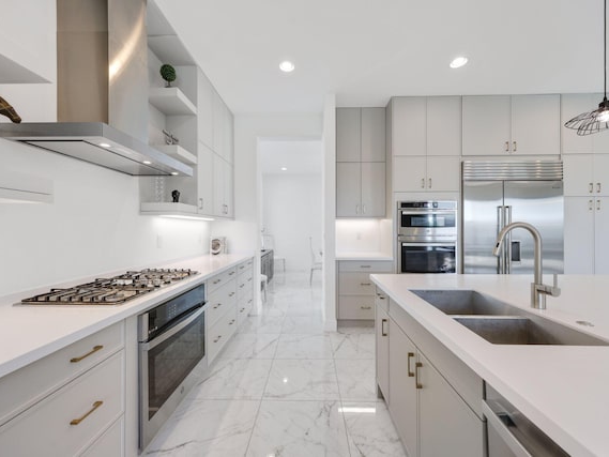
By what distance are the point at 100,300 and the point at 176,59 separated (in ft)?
8.10

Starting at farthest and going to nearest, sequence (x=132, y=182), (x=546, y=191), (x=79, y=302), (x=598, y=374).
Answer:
1. (x=546, y=191)
2. (x=132, y=182)
3. (x=79, y=302)
4. (x=598, y=374)

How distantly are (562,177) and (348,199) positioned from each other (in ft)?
8.47

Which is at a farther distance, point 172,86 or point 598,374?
point 172,86

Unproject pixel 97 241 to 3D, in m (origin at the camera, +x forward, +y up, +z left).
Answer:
(1.86, -0.09, 1.42)

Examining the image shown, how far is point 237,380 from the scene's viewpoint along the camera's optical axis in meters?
2.25

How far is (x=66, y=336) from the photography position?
35.4 inches

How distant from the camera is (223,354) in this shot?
2.70m

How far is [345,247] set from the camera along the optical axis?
403cm

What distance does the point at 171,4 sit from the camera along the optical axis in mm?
2012

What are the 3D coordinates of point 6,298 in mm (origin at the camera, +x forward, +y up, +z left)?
(1261, -324, 1386)

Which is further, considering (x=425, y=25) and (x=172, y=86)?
(x=172, y=86)

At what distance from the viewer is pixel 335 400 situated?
1992mm

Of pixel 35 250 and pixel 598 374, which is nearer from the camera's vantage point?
pixel 598 374

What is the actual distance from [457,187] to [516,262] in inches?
43.8

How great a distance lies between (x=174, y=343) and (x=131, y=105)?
5.04 ft

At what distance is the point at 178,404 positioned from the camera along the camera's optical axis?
1.75 metres

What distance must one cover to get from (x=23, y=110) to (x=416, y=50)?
296 cm

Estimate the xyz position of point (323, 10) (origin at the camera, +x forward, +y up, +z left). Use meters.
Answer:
(2.07, 1.66, -0.15)

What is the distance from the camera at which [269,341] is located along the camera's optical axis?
301cm

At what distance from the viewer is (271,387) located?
2.14 m

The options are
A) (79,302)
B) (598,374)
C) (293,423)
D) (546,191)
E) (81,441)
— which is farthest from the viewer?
(546,191)

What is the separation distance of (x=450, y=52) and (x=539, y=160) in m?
1.88
